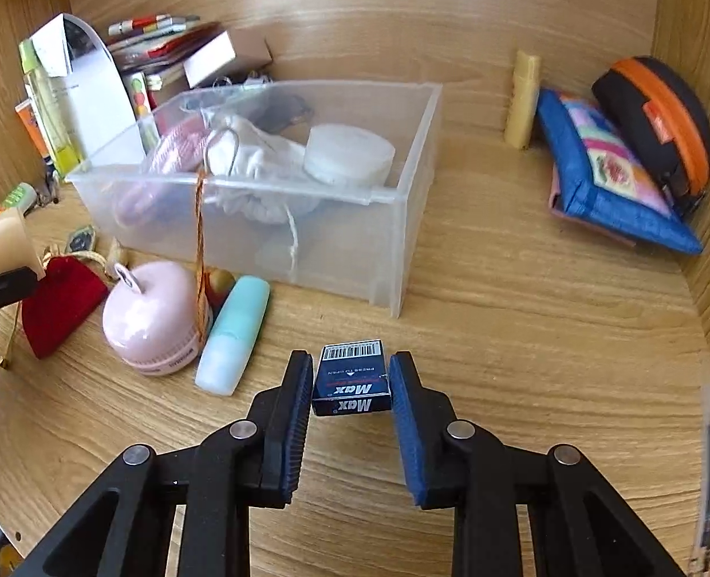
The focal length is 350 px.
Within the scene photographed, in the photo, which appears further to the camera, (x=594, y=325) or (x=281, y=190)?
(x=594, y=325)

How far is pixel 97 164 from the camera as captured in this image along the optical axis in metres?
0.218

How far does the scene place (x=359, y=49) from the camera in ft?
1.045

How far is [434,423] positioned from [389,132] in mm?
248

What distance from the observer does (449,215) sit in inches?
9.79

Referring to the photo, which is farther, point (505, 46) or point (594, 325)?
point (505, 46)

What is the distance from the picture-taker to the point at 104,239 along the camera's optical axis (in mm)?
257

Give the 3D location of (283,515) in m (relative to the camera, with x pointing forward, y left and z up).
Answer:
(0.125, 0.029, -0.096)

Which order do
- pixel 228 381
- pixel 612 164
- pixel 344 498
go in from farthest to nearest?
1. pixel 612 164
2. pixel 228 381
3. pixel 344 498

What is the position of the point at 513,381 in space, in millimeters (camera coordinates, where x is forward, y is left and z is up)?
(161, -80, -47)

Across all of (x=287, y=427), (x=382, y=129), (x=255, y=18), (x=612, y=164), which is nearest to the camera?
(x=287, y=427)

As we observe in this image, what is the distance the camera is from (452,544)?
112mm

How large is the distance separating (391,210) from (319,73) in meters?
0.305

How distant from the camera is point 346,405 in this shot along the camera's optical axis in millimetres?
109

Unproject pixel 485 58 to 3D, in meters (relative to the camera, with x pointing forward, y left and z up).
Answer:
(0.291, -0.137, 0.235)

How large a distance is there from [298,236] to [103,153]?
0.671 feet

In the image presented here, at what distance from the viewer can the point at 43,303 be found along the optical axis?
0.620 ft

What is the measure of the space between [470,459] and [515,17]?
377mm

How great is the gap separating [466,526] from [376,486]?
93 mm

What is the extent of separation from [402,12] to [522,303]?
304 mm

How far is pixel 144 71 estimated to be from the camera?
0.923 ft

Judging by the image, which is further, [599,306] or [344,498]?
[599,306]

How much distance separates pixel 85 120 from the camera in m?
0.316
